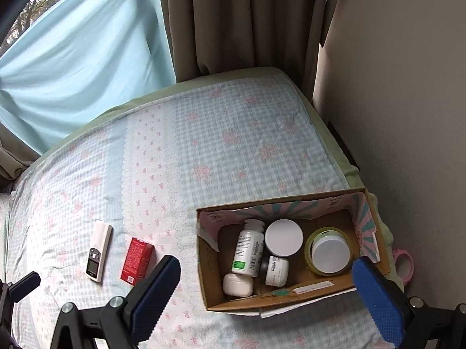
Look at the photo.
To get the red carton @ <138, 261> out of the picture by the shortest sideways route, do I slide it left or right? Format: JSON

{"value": "left"}

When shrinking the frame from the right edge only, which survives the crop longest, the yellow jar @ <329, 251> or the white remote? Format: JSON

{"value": "the white remote"}

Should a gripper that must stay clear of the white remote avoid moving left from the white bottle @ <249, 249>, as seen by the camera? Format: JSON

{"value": "yes"}

